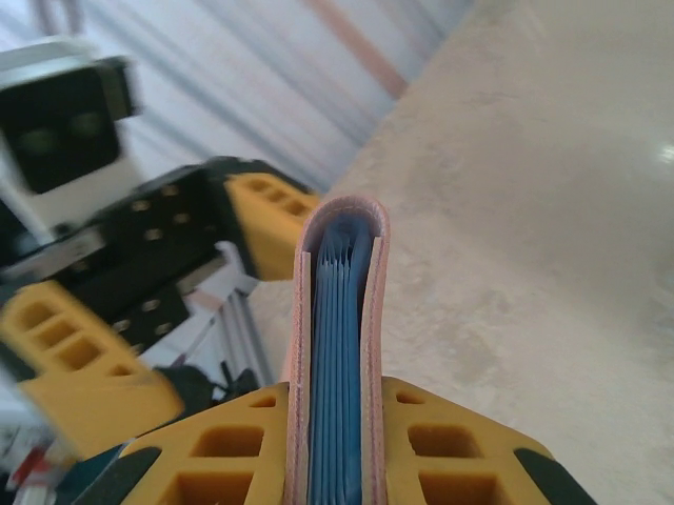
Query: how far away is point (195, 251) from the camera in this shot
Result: It's roughly 21.0 cm from the lens.
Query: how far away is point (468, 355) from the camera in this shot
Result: It's roughly 36.1 cm from the lens.
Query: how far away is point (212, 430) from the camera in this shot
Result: It's roughly 7.0 cm from the lens.
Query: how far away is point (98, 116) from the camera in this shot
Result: It's roughly 15.8 cm from the lens.
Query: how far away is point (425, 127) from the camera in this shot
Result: It's roughly 58.4 cm from the lens.
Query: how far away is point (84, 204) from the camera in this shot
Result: It's roughly 17.1 cm from the lens.
